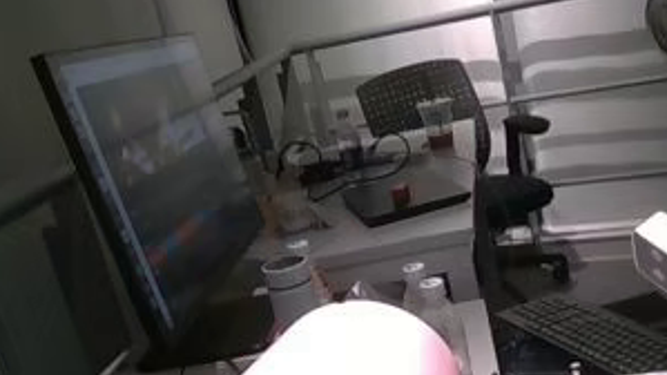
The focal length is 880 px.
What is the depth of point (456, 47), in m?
3.227
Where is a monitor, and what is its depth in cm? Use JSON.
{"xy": [132, 106], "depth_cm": 112.9}
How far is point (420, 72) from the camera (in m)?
3.050
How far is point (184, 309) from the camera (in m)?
1.080
